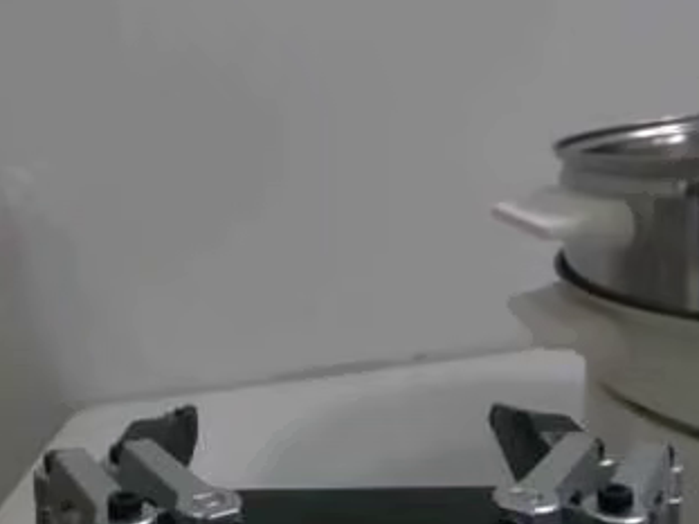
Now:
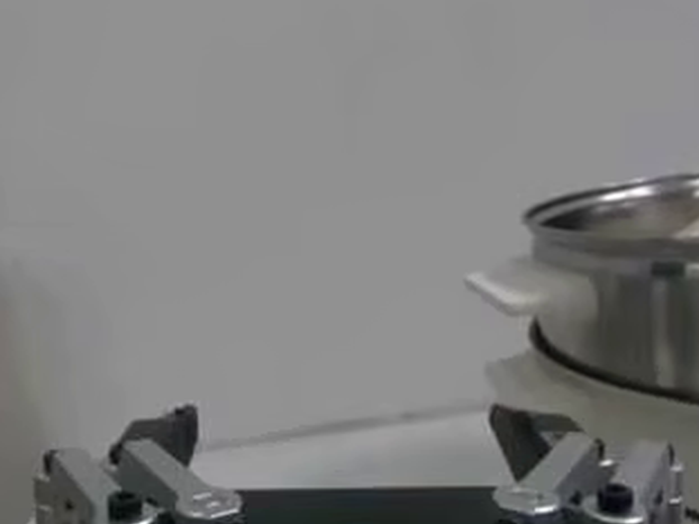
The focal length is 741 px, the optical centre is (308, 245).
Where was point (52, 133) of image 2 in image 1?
[61, 67]
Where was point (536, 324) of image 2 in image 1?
[562, 257]
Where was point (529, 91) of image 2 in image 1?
[549, 30]
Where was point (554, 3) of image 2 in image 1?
out of view
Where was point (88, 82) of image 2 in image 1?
[98, 14]
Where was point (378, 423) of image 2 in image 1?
[388, 367]
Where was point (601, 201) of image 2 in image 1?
[632, 137]
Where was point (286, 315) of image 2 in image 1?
[297, 257]
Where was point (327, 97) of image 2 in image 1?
[342, 34]
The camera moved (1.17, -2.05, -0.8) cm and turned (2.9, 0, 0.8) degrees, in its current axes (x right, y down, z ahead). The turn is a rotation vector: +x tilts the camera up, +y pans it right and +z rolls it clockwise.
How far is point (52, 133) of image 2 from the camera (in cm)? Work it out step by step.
In image 1: (61, 67)
Lens distortion: small
With the camera's turn undone = (61, 67) rotated by (-2.9, 0, -0.8) degrees = (61, 110)
Parallax in y = 110 - 133 = -23 px
Pixels from centre = 110 - 245 = -135 px
Depth = (focal length * move down - pixels from centre * move ahead) / parallax = (741 * (-2.05) - (-135) * (-0.8)) / (-23) = (-1519.05 - 108) / (-23) = -1627.05 / (-23) = 70.7 cm
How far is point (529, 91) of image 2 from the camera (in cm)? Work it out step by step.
In image 1: (549, 30)
Lens distortion: small
With the camera's turn undone = (549, 30) rotated by (-2.9, 0, -0.8) degrees = (543, 67)
Parallax in y = 67 - 91 = -24 px
Pixels from centre = 67 - 245 = -178 px
Depth = (focal length * move down - pixels from centre * move ahead) / parallax = (741 * (-2.05) - (-178) * (-0.8)) / (-24) = (-1519.05 - 142.4) / (-24) = -1661.45 / (-24) = 69.2 cm
